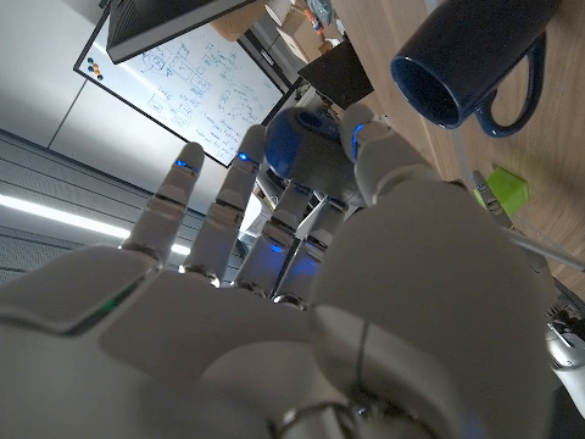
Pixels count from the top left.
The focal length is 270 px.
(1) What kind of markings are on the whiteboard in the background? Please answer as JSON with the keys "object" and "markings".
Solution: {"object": "whiteboard", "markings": "handwriting and drawn diagrams"}
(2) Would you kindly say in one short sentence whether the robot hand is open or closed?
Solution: The hand is partly closed, with its fingers curled around a blue and grey object.
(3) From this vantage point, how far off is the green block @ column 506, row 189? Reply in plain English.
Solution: The depth of the green block @ column 506, row 189 is 0.47 metres.
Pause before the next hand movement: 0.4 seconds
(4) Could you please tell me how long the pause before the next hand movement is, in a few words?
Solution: 0.4 seconds
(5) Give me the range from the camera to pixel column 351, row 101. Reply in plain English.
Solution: The range from the camera to pixel column 351, row 101 is 0.80 metres.
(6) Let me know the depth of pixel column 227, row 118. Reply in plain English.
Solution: Pixel column 227, row 118 is at a depth of 2.21 metres.
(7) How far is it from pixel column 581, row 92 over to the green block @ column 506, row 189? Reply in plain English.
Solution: Pixel column 581, row 92 and the green block @ column 506, row 189 are 0.25 metres apart.
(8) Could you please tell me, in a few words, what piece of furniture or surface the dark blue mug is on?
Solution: A wooden table
